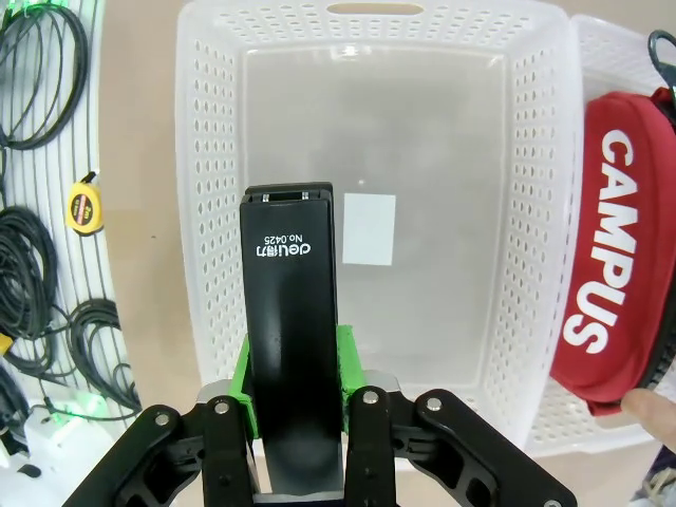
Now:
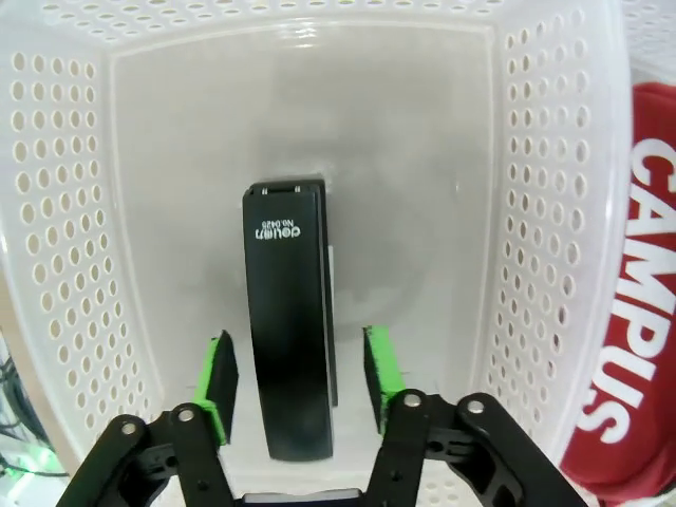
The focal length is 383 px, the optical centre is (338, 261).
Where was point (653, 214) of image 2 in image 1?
[617, 183]
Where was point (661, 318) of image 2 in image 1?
[627, 257]
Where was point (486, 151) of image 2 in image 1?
[500, 138]
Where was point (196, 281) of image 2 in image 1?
hidden
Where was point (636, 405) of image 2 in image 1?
[612, 324]
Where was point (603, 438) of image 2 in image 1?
[588, 350]
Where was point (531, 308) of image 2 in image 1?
[528, 241]
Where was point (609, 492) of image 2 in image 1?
[594, 392]
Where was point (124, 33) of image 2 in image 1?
[260, 38]
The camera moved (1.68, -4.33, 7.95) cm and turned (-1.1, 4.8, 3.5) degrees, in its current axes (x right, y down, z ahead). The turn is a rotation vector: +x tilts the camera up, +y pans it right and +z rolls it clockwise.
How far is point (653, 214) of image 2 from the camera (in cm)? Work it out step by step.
Match in image 1: (617, 183)
Lens distortion: too large to triangulate
Depth by eye ≈ 12.8 cm
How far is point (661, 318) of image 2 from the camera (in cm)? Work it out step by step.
Match in image 1: (627, 257)
Lens distortion: too large to triangulate
Depth by eye ≈ 12.8 cm
